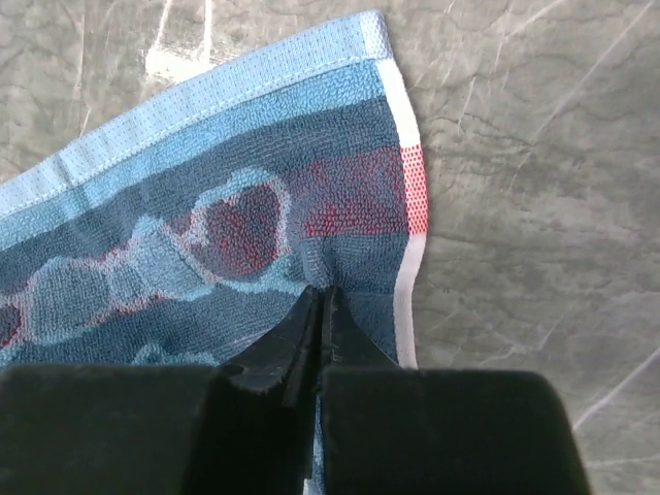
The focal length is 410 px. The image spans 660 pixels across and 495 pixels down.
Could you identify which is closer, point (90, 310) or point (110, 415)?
point (110, 415)

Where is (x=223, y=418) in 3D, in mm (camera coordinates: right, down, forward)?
(-11, 16, 38)

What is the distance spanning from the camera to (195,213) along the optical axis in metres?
0.15

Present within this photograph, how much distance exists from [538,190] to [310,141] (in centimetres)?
7.5

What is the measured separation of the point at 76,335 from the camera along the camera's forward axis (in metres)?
0.16

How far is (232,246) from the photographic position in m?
0.15

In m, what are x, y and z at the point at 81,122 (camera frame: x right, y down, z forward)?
(-0.096, -0.046, 0.151)

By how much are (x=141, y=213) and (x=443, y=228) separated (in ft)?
0.36

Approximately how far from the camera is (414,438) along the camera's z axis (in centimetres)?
3.0

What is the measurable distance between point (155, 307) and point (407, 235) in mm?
103

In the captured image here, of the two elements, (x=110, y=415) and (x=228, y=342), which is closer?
(x=110, y=415)

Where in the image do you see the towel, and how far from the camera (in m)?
(207, 186), 0.144 m

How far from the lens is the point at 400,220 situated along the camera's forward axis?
5.35 inches

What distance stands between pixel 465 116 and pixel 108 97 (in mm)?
126

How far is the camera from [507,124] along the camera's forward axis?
0.12 m

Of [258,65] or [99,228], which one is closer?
[258,65]

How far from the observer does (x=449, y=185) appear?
13.3 cm

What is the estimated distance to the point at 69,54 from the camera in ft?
0.47
